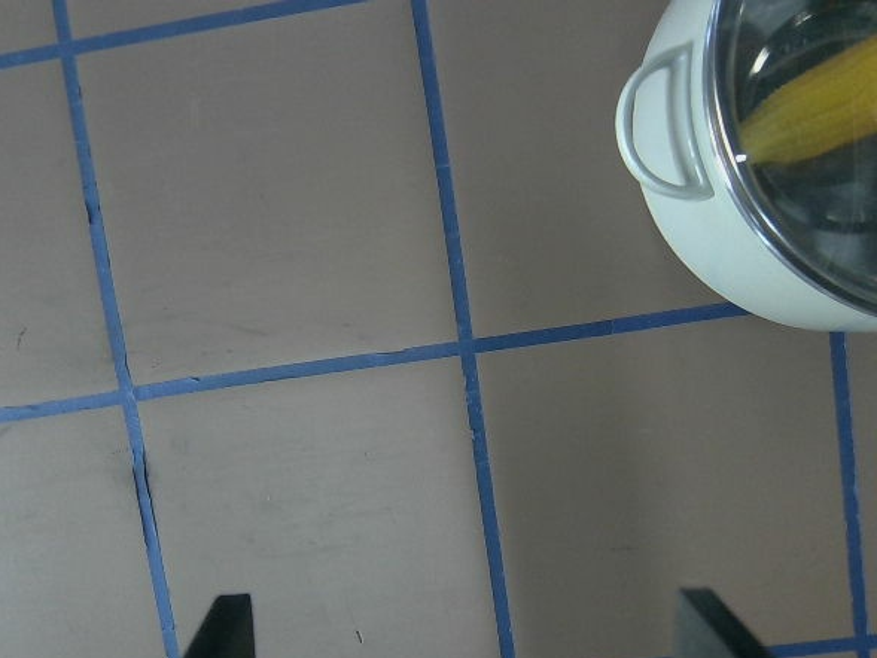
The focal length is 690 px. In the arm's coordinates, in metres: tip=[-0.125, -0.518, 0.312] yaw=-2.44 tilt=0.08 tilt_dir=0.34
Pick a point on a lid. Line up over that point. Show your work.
Lid: at (789, 63)
Spot straight below the gripper: (457, 408)
Gap right in the image ≈ 0.185 m
Gap up in the image ≈ 0.202 m
Image right, in the arm's axes = (cos(yaw), sin(yaw)) = (cos(-2.44), sin(-2.44)) = (-0.764, -0.645)
Image up, in the arm's axes = (-sin(yaw), cos(yaw)) = (0.645, -0.764)
Move = gap right × image right + gap up × image up = 0.185 × (-0.764, -0.645) + 0.202 × (0.645, -0.764) = (-0.011, -0.274) m
Target = tip + move = (-0.125, -0.518) + (-0.011, -0.274) = (-0.136, -0.792) m
Length of the move = √((-0.011)² + (-0.274)²) = 0.274 m
Lined up to begin with (within 0.02 m)? 0.274 ≥ 0.02, so no
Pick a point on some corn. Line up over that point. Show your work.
Corn: at (825, 110)
Spot straight below the gripper: (457, 408)
Gap right in the image ≈ 0.192 m
Gap up in the image ≈ 0.168 m
Image right, in the arm's axes = (cos(yaw), sin(yaw)) = (cos(-2.44), sin(-2.44)) = (-0.764, -0.645)
Image up, in the arm's axes = (-sin(yaw), cos(yaw)) = (0.645, -0.764)
Move = gap right × image right + gap up × image up = 0.192 × (-0.764, -0.645) + 0.168 × (0.645, -0.764) = (-0.038, -0.252) m
Target = tip + move = (-0.125, -0.518) + (-0.038, -0.252) = (-0.163, -0.770) m
Length of the move = √((-0.038)² + (-0.252)²) = 0.255 m
Lined up to begin with (within 0.02 m)? 0.255 ≥ 0.02, so no
